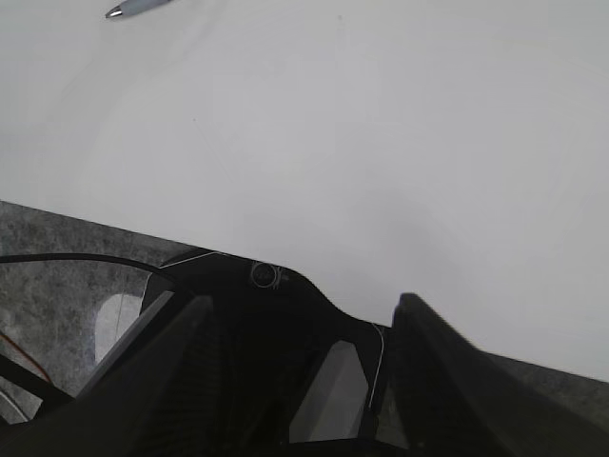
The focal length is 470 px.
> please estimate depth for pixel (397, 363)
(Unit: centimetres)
Estimated at 11.2 centimetres.
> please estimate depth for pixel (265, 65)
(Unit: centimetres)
Estimated at 36.1 centimetres.
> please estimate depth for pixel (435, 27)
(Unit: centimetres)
Estimated at 33.6 centimetres.
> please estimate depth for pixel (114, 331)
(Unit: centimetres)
Estimated at 122.7 centimetres.
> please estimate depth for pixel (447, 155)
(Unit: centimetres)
Estimated at 33.3 centimetres.
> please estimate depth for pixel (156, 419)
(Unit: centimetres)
Estimated at 7.3 centimetres.
